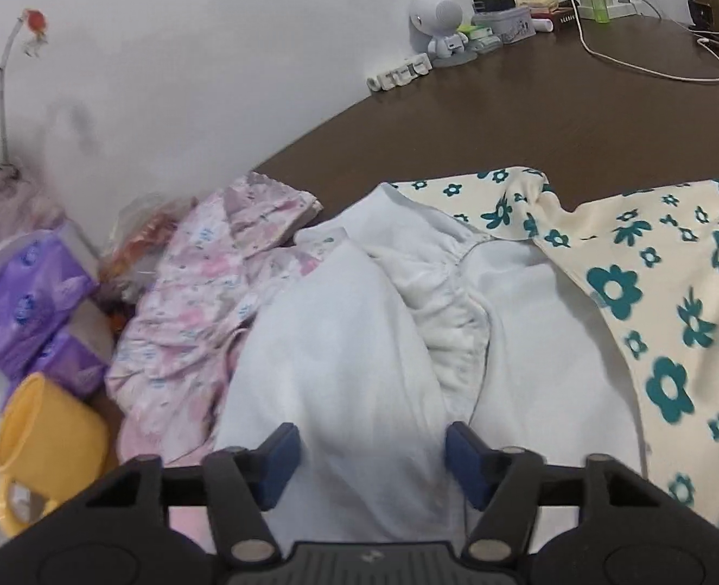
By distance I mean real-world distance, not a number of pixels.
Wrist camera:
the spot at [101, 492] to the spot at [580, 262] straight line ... 234 millimetres
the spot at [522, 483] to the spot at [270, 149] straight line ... 583 millimetres
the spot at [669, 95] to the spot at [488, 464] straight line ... 482 millimetres
